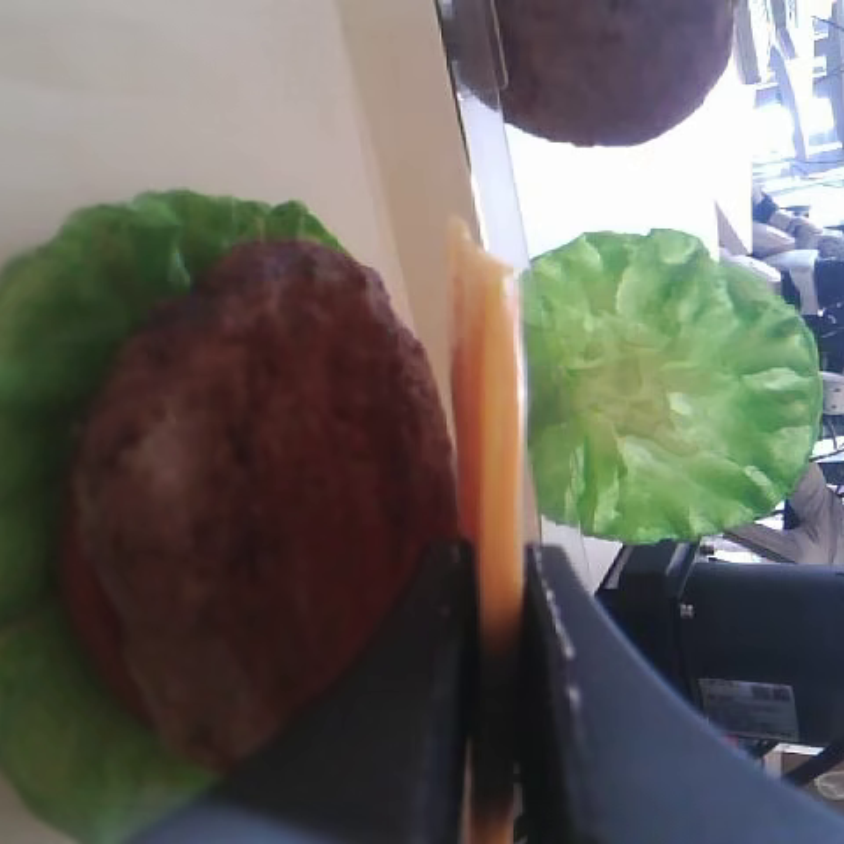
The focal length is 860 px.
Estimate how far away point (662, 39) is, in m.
0.25
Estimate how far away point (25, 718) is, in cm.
12.0
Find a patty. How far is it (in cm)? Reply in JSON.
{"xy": [264, 473], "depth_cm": 13.2}
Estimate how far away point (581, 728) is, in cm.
7.4
